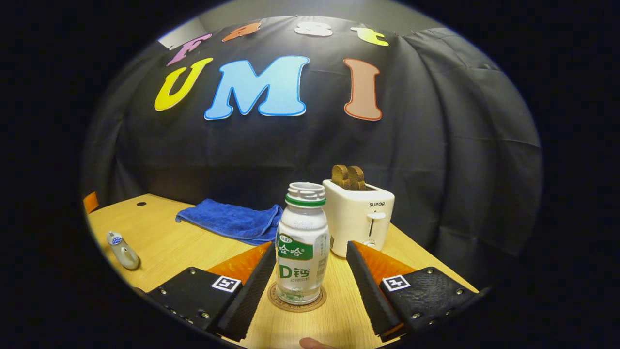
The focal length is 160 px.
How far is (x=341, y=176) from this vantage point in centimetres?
35.5

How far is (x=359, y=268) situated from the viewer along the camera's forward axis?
98 mm

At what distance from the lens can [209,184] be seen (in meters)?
0.469

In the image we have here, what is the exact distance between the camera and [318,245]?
130 millimetres

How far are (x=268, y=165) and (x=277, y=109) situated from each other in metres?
0.198

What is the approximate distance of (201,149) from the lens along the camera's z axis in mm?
429

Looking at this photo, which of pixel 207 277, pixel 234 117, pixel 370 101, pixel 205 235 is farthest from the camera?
pixel 370 101

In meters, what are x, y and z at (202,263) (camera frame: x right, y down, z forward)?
(-0.213, 0.192, 0.204)

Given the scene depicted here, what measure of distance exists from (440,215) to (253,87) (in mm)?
900

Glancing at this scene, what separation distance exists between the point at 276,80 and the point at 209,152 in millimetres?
351

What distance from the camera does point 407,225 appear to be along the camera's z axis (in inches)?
19.71

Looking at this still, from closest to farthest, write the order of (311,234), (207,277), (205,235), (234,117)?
(207,277) → (311,234) → (205,235) → (234,117)

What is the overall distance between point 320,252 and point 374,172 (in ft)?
1.451

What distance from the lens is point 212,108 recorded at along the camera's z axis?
39.6 cm

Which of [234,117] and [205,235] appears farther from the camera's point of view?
[234,117]

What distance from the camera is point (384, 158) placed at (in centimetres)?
50.3

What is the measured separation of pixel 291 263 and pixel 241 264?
5.2 centimetres

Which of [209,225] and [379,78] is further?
[379,78]

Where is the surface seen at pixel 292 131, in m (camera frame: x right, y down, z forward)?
(-0.053, -0.160, 0.447)

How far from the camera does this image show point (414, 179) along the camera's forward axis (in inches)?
18.95

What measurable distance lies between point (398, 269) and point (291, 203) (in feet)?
0.356

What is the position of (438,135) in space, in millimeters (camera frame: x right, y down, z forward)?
(526, -196, 452)
